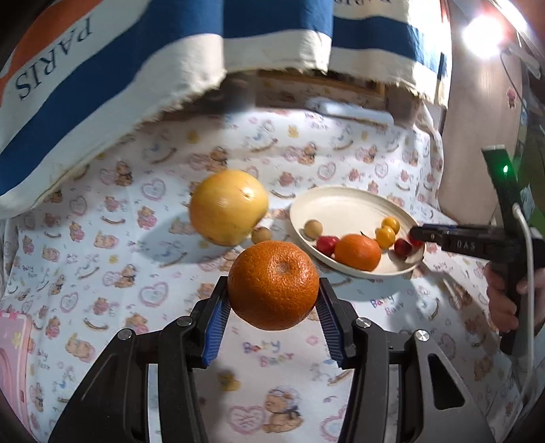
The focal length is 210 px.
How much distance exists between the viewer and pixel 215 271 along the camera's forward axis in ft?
0.72

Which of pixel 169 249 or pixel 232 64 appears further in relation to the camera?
pixel 169 249

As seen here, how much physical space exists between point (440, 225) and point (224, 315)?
26.2 cm

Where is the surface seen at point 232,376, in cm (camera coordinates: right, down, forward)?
(-3.0, 11.6, 13.2)

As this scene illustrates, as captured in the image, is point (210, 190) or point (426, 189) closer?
point (210, 190)

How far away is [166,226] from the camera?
0.890 ft

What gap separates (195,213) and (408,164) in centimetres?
41.6

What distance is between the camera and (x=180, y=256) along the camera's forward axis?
0.23m

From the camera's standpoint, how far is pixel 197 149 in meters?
0.24

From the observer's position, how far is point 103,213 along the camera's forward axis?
9.10 inches

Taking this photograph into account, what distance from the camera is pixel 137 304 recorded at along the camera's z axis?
6.86 inches

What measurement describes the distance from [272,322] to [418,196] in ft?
1.62

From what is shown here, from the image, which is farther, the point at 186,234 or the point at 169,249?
the point at 186,234

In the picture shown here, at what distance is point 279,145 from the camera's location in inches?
10.68

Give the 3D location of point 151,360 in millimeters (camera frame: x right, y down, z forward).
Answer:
(-47, 52, 59)

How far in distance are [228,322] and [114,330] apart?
0.12m

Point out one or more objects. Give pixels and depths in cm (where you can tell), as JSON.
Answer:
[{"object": "cream plate", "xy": [340, 201], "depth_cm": 33.0}, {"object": "pink box", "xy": [13, 348]}]

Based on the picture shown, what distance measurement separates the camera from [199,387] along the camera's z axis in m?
0.12
